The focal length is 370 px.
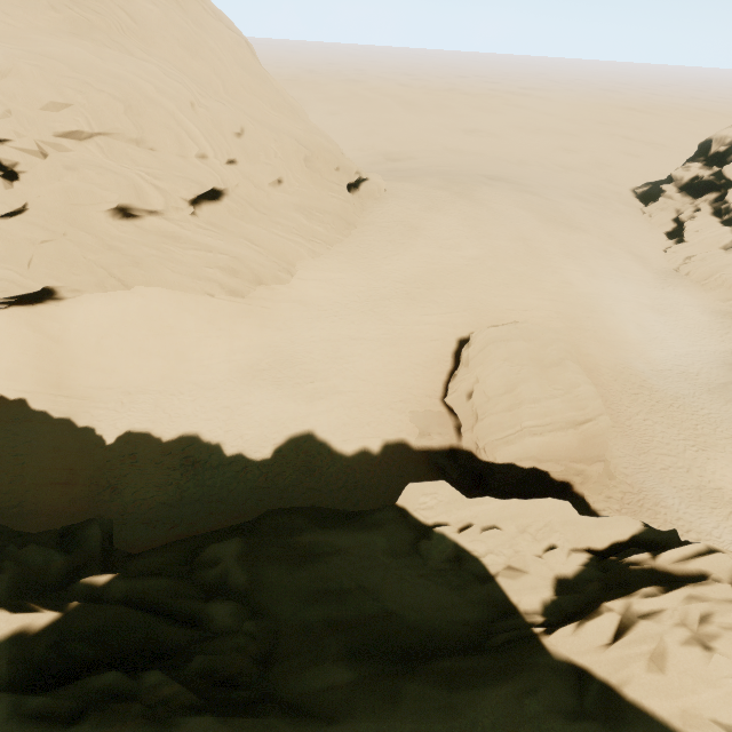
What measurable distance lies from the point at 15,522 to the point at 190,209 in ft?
64.7

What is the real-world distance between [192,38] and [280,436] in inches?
1102

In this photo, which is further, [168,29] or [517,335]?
[168,29]

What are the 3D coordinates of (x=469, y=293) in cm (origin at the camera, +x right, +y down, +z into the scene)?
(843, -591, 2980)

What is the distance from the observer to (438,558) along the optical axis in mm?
10656

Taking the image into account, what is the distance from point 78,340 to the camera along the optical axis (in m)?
21.8

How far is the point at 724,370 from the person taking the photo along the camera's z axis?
96.6 feet

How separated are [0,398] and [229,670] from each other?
21197 millimetres

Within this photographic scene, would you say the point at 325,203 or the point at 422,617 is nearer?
the point at 422,617

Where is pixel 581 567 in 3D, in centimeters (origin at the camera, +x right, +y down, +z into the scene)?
(613, 574, 1040)

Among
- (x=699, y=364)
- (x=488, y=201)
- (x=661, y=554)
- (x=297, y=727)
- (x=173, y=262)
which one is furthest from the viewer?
(x=488, y=201)

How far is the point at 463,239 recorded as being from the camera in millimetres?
34062

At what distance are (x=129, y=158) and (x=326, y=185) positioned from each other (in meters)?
15.2

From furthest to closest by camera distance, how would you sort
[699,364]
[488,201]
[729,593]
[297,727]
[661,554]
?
[488,201] → [699,364] → [661,554] → [729,593] → [297,727]

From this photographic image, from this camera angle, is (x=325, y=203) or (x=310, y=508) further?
(x=325, y=203)

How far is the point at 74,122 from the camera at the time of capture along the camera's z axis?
2000cm

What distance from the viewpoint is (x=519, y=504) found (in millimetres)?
11766

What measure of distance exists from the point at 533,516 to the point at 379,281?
69.7ft

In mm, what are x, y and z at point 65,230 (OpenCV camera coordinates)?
(-17585, -7939, 21438)

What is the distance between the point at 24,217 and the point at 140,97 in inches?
377

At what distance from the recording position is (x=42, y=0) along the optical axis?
20828 millimetres

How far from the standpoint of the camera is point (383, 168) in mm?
67562

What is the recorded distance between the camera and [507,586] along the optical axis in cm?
1002
